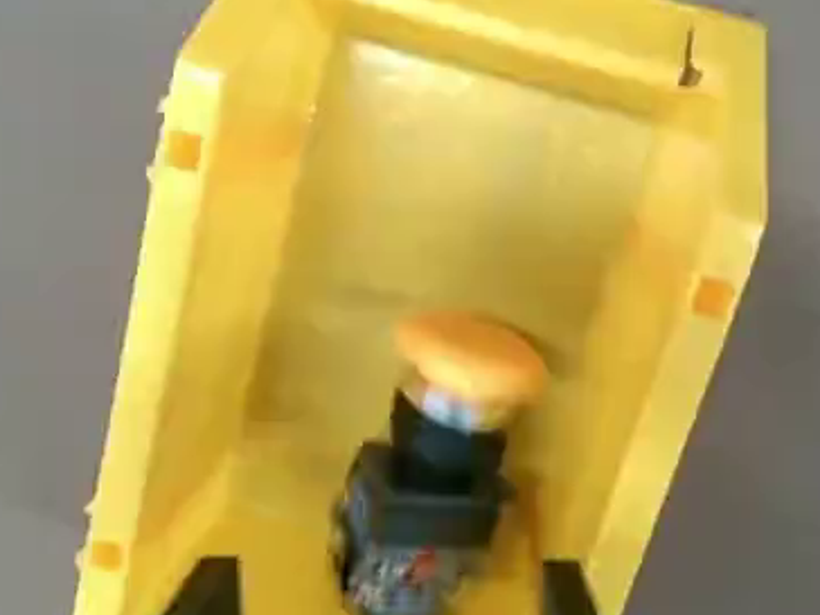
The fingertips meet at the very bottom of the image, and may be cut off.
gripper to the yellow box at 246,167 move?? left right up down fwd back
Answer in centimetres.
left by 3.4, then up by 7.8, then forward by 4.4
How far does the TCP still need to travel forward to reach the level of the orange-topped bottle at 440,449, in centimetres?
6.8
How far is the orange-topped bottle at 440,449 laterally from where the fingertips are, in centimetres?
right by 0.8
Determine the vertical component, in the gripper camera image, of the orange-topped bottle at 440,449's offset from the gripper's pointing line. Answer in centimetres.
up by 0.8
